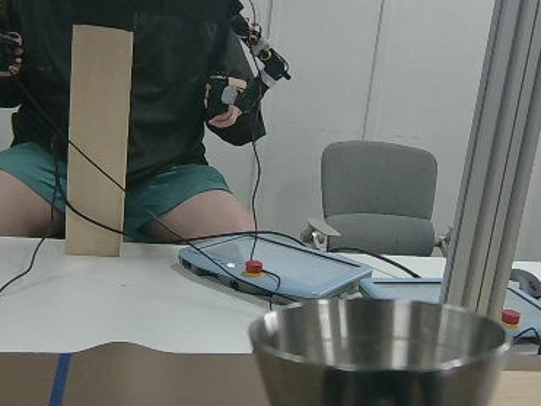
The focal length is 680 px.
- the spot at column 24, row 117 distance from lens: 1.61 meters
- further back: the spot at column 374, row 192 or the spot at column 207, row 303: The spot at column 374, row 192
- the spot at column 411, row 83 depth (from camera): 2.66 meters
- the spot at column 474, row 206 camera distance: 0.65 meters
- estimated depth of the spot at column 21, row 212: 1.38 meters
